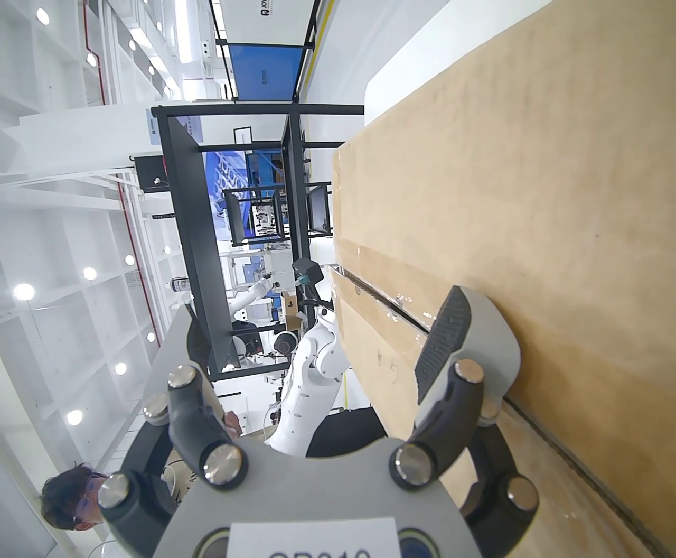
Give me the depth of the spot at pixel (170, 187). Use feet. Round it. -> around 2 ft
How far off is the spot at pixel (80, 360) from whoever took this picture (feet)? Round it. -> around 11 ft
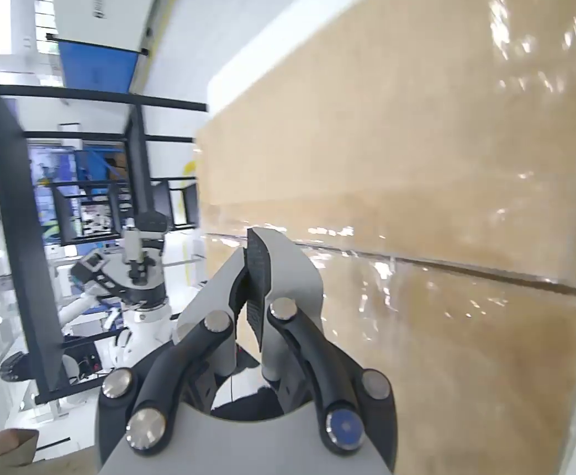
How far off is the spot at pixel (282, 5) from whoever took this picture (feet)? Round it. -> around 4 ft
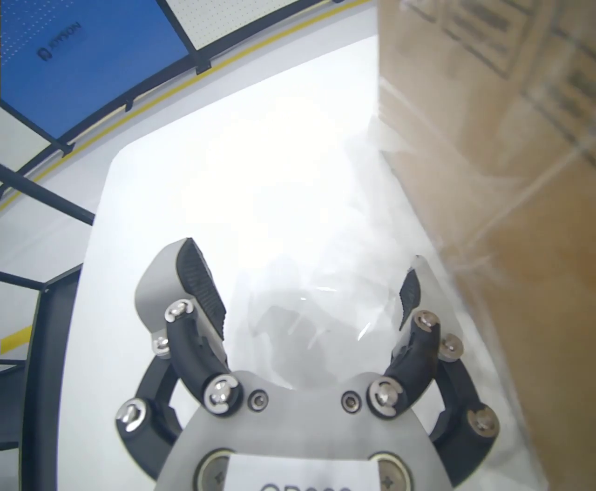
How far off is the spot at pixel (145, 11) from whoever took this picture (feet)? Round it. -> around 4 ft
